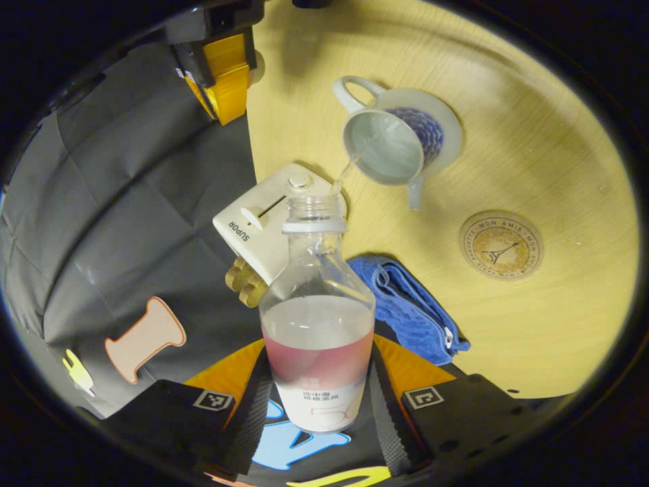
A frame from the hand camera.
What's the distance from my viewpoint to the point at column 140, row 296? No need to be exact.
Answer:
376 mm
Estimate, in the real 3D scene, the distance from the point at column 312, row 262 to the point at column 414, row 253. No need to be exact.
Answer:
237 mm
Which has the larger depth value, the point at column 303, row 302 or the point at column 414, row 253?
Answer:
The point at column 414, row 253
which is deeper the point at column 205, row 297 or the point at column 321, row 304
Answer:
The point at column 205, row 297
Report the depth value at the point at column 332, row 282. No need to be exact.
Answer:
96 mm
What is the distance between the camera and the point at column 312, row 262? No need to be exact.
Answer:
99 mm
